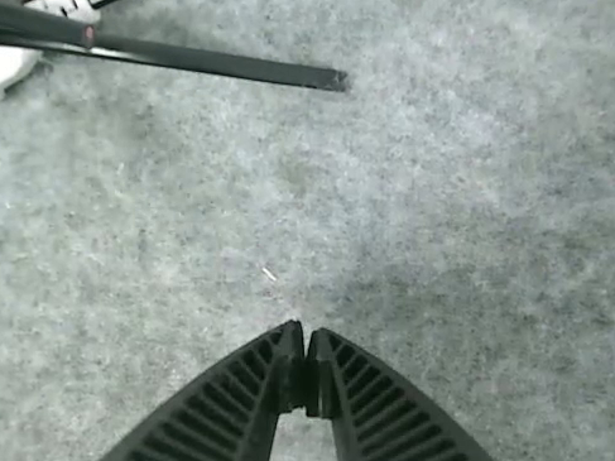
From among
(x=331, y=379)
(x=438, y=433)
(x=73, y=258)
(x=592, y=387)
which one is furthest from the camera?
(x=73, y=258)

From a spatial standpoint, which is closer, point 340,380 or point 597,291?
point 340,380

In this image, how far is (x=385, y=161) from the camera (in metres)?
0.150

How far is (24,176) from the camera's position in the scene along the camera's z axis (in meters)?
0.167

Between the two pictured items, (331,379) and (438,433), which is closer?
(438,433)

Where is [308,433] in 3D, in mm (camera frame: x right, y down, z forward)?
(0, 51, 144)

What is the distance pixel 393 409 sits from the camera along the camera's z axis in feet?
0.314

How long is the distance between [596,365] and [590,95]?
6.7cm

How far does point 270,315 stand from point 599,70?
10.4 centimetres

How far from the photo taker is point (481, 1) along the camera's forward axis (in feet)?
0.495

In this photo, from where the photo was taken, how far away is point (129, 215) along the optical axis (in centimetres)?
16.0

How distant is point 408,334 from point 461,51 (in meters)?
0.075

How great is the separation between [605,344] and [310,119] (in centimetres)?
9.3

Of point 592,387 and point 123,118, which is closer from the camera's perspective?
point 592,387

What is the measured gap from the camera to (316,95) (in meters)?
0.156

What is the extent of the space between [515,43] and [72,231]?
129 mm

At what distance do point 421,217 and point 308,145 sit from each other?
0.117ft

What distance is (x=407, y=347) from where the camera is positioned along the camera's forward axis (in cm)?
14.3

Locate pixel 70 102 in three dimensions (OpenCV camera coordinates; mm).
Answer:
(-68, -36, 168)

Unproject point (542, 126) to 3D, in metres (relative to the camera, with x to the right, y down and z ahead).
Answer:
(0.060, -0.026, 0.144)

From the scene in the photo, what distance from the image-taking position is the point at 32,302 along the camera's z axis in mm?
162

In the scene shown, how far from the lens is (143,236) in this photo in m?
0.159

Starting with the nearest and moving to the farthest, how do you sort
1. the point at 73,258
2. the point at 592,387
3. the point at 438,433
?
the point at 438,433
the point at 592,387
the point at 73,258
